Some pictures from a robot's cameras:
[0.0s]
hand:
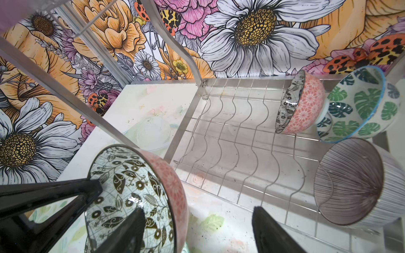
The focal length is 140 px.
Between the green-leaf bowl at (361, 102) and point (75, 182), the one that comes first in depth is point (75, 182).
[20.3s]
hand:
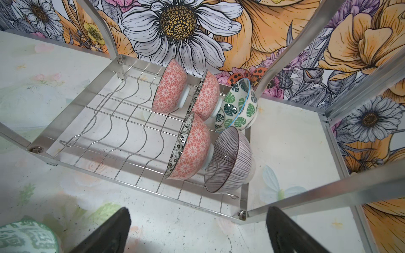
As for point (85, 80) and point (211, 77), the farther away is point (85, 80).
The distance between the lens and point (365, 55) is 36.6 cm.
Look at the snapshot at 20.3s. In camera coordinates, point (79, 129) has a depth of 33.0 cm.
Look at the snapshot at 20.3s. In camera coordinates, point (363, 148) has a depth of 40.4 cm.
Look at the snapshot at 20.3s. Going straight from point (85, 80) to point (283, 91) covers 62.9 cm.
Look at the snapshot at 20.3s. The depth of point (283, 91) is 49.2 cm.
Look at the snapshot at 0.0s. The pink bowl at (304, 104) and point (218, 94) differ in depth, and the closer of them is the pink bowl at (304, 104).
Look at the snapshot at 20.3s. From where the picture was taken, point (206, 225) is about 26.7 cm away.
